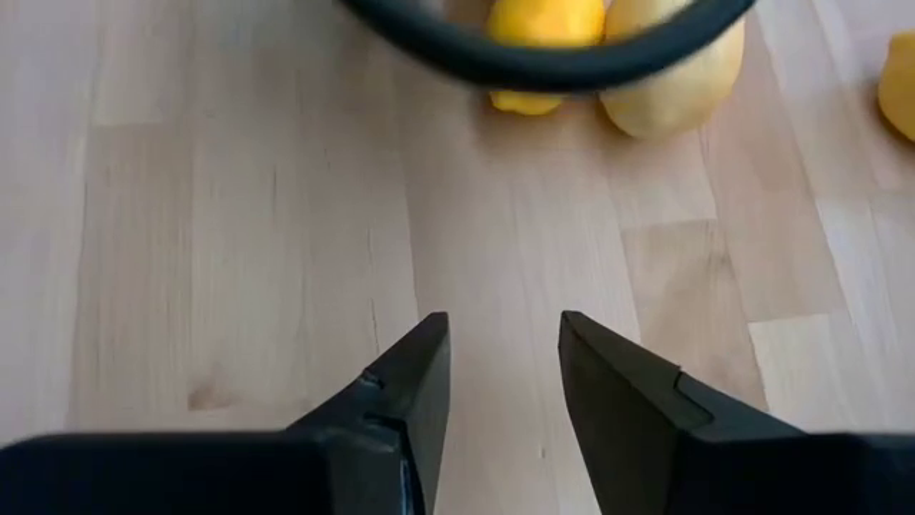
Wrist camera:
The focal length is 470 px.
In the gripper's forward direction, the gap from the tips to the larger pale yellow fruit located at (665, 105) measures 0.10 metres.
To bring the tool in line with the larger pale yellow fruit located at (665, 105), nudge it right.
